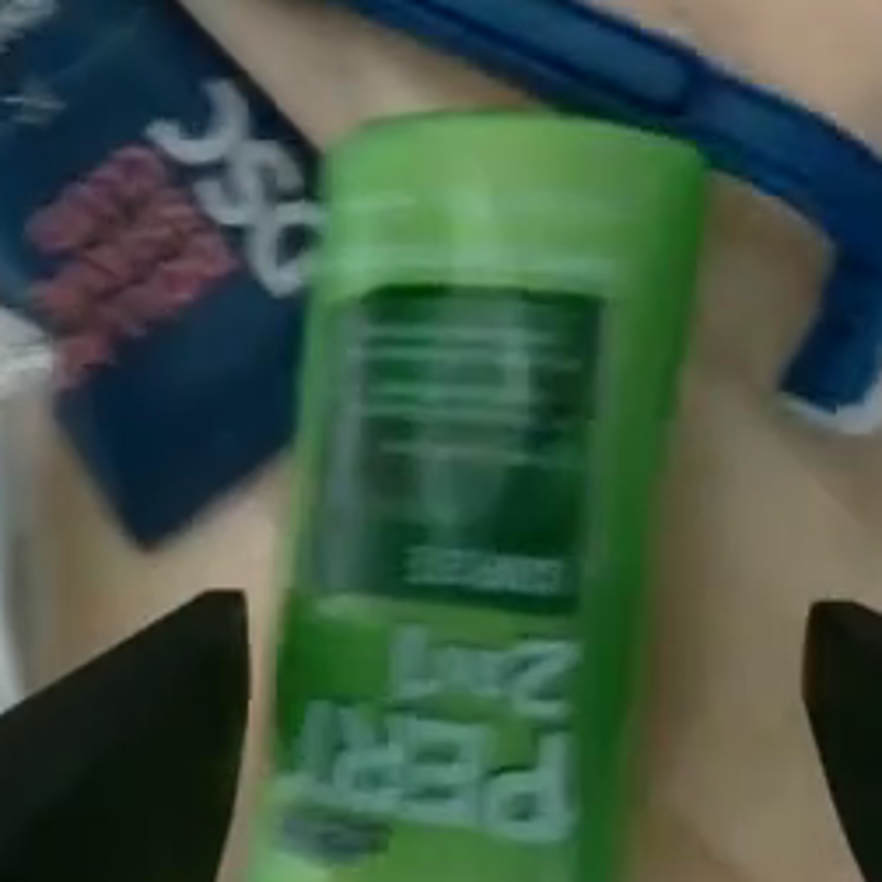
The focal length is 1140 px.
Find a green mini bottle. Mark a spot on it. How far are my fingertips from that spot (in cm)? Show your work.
Where the fingertips would meet: pixel (531, 643), depth ≈ 11.0 cm
Green mini bottle: pixel (512, 229), depth ≈ 9.7 cm
Ahead = object depth − fingertip depth = 9.7 − 11.0 = -1.3 cm
Right of the fingertips ≈ -0.3 cm
Down from the fingertips ≈ -3.8 cm
Distance = √(ahead² + right² + down²) = √((-1.3)² + (-0.3)² + (-3.8)²) = 4.0 cm
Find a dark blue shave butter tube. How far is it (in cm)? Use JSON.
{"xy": [117, 169], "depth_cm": 12.1}
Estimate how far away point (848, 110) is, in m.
0.12
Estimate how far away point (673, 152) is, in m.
0.10
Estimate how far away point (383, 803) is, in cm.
9.6
